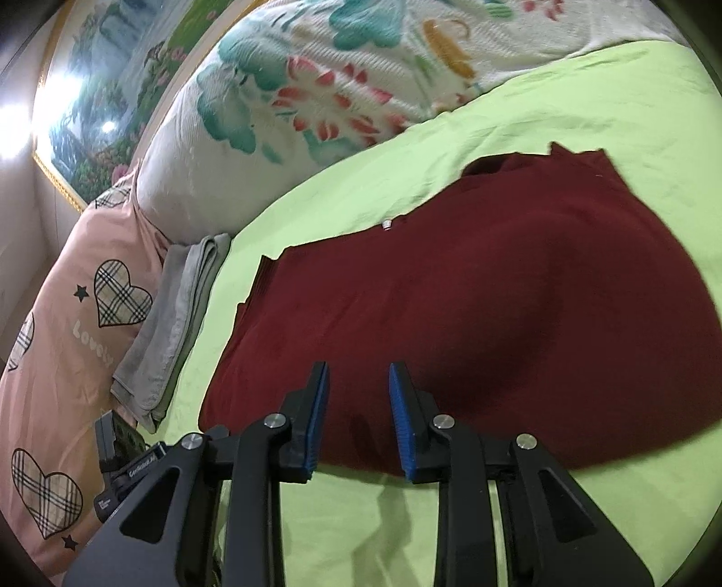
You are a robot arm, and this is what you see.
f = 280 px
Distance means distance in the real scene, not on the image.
Input: If I drew a straight line from the point at (311,153) to the point at (363,496), how long would it be? Answer in a sentence.
Output: It's about 0.519 m.
Input: From where this photo was taken, how far away is the point at (534,97)? Tell me briefly.
Output: About 0.233 m from the camera.
Input: Depth to the point at (311,153), please. Answer in a sentence.
Output: The depth is 0.465 m.
Input: Find the distance between the point at (303,499) and the camera. Tell me briefly.
Output: Close to 0.176 m.
Input: I need to know which of the point at (130,353) and the point at (264,304) is farther from the camera. Tell me briefly.
Output: The point at (130,353), I'd say.
